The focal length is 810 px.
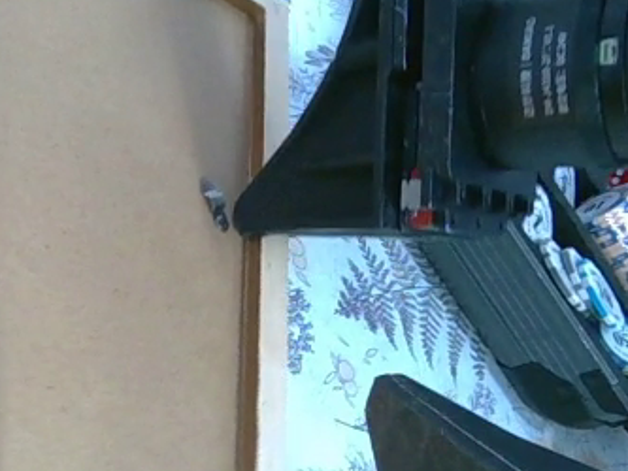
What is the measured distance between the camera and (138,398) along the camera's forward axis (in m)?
0.277

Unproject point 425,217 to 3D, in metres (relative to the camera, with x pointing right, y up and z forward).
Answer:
(0.034, 0.005, 0.275)

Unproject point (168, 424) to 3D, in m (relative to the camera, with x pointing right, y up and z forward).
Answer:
(-0.052, -0.067, 0.282)

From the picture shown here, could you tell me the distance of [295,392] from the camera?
1.105 feet

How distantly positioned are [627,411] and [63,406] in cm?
28.6

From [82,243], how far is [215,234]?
66mm

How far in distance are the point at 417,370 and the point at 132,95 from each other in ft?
0.611

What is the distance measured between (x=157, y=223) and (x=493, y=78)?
0.432 ft

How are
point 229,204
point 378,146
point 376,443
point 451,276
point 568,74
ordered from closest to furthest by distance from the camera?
point 376,443
point 568,74
point 378,146
point 229,204
point 451,276

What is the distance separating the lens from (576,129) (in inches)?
10.30

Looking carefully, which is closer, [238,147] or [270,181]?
[270,181]

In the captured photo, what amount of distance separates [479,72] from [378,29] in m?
0.037

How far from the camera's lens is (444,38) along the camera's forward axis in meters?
0.270

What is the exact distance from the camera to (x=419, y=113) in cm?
27.6

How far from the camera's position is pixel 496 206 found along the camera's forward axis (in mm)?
302

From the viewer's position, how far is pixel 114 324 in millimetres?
282

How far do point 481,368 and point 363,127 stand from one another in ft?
0.630

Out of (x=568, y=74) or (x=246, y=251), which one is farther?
(x=246, y=251)

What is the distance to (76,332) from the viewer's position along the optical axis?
26.9cm

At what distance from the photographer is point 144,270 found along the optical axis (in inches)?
11.90

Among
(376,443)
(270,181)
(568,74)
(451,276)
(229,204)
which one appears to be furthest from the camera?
(451,276)

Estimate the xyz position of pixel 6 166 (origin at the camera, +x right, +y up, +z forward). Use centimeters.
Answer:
(-10.9, 2.5, 27.5)

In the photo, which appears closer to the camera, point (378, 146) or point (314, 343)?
point (378, 146)
